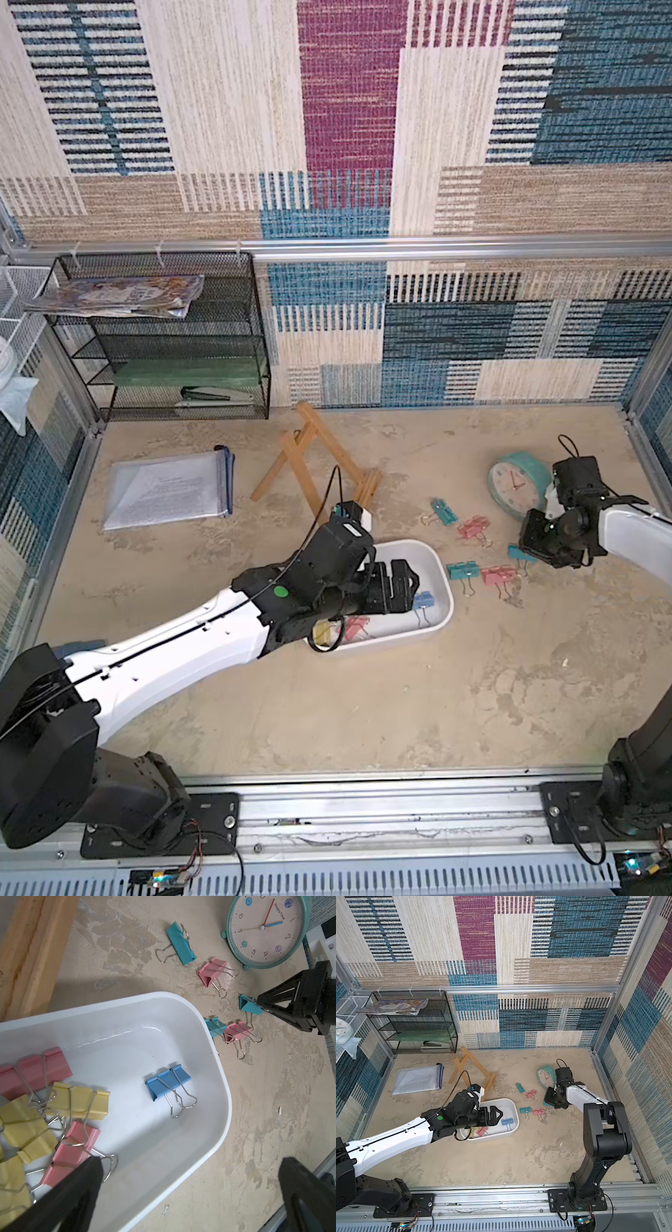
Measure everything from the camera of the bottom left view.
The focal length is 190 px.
how to center the jaws on the teal clip at 248,1004? left or right, up or down, how much
[millimeters] Number only. Use signs: + is left and up.

[-101, 17]

Need the left-right offset of the white storage box at 223,1082 wrt the fingertips. [millimeters] Number only. Count left as positive.

-34

In the approach direction, what's the distance between the fingertips and the teal clip at 248,1004 (millimeters)? Number only.

282

